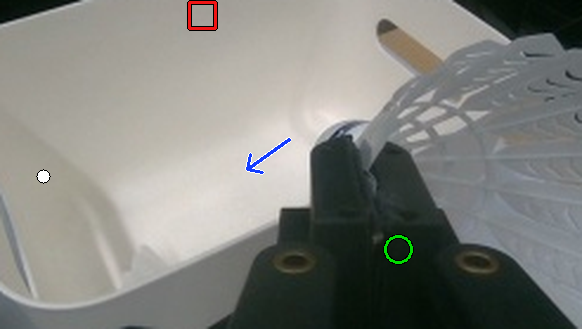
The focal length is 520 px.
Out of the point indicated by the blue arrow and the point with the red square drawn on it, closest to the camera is the point with the red square drawn on it.
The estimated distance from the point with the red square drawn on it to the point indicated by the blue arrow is 12.4 cm.
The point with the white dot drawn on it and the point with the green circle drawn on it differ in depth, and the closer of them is the point with the green circle drawn on it.
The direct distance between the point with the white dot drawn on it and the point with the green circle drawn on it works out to 29.9 cm.
